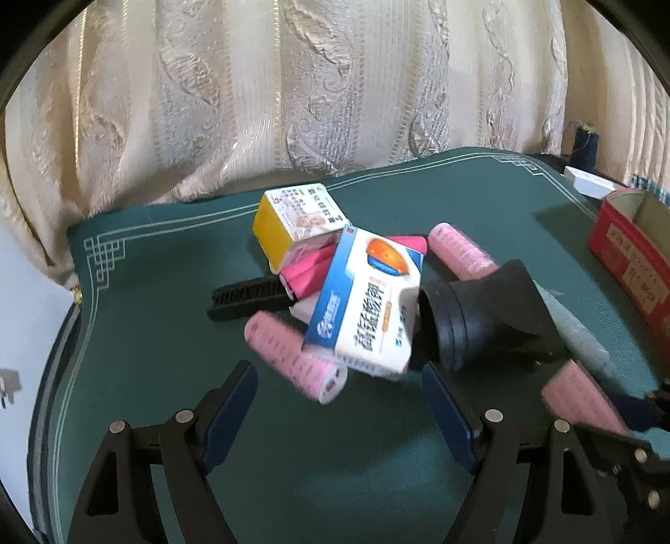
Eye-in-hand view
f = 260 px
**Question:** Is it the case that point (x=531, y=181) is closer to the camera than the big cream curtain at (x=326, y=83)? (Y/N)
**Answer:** N

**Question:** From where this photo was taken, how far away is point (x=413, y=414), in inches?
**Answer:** 4.9 in

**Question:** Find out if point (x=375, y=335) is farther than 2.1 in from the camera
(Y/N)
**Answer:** Y

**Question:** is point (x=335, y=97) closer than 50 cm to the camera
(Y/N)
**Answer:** Y

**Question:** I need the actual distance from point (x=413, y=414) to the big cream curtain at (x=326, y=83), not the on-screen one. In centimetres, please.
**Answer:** 31.0 cm

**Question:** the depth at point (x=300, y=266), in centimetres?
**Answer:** 18.1 cm

